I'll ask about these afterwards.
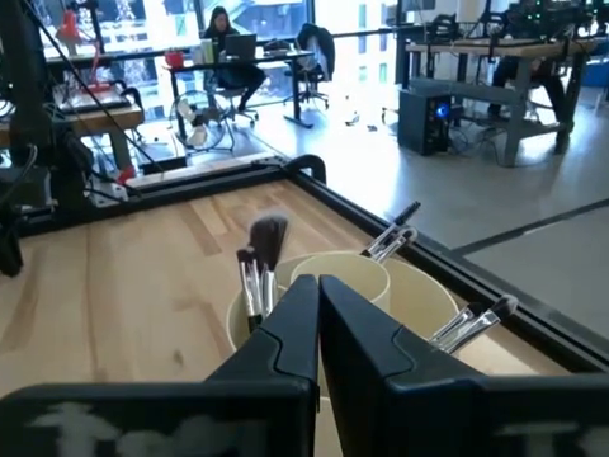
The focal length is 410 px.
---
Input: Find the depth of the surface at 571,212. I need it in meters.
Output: about 2.44 meters
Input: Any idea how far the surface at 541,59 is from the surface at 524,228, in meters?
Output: about 1.62 meters
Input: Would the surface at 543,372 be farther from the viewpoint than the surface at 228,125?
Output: no
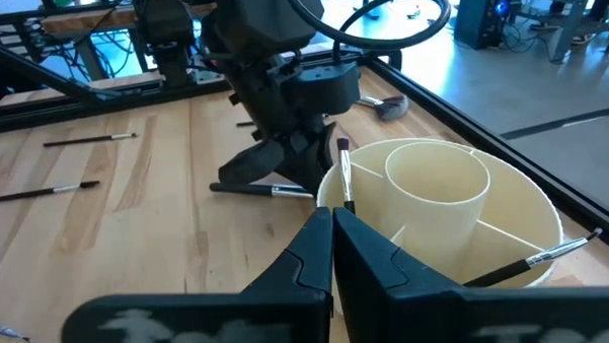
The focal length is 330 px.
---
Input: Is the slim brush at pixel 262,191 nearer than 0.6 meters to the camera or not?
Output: yes
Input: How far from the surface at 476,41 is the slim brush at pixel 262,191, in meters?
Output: about 3.30 meters
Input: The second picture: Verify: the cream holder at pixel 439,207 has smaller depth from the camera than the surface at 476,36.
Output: yes
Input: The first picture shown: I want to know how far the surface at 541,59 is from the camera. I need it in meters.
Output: about 3.15 meters
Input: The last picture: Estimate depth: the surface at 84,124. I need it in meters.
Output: about 0.55 meters
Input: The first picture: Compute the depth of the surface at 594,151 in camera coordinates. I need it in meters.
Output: about 3.37 meters
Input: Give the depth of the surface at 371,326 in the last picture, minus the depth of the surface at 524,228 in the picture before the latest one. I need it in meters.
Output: -2.23 meters
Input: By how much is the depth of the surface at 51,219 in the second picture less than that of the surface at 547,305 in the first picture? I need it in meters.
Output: 1.34 meters
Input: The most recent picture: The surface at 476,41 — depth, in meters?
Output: about 2.97 meters
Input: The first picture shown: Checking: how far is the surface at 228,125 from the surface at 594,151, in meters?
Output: about 3.24 meters
